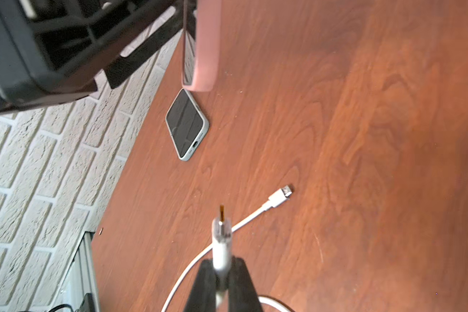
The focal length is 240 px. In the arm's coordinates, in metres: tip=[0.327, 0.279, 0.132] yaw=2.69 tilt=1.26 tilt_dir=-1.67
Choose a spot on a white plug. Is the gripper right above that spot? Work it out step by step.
White plug: at (222, 241)
Where the gripper would land: (356, 296)
Offset right in the image ≈ 0.013 m (measured in the arm's xy plane; from this camera angle, the point appears left of the landing spot)
Offset up in the image ≈ 0.007 m
Image right, in the arm's axes = (cos(yaw), sin(yaw)) = (cos(2.69), sin(2.69)) = (-0.900, 0.436)
Image up, in the arm's axes = (-sin(yaw), cos(yaw)) = (-0.436, -0.900)
Move = offset right × image right + offset up × image up = 0.013 × (-0.900, 0.436) + 0.007 × (-0.436, -0.900) = (-0.015, -0.001) m
Target = tip + move = (0.327, 0.279) + (-0.015, -0.001) = (0.312, 0.278) m
Length of the move = √((-0.015)² + (-0.001)²) = 0.015 m
Lined up (within 0.02 m)? 0.015 < 0.02, so yes
